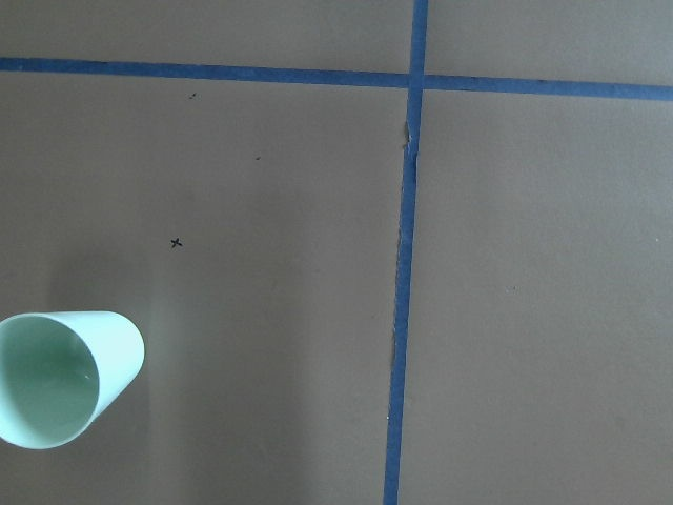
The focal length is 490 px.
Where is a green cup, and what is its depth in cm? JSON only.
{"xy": [66, 362], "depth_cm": 34.4}
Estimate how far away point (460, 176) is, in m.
0.343
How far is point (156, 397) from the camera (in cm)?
35.1
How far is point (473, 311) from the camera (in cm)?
34.4
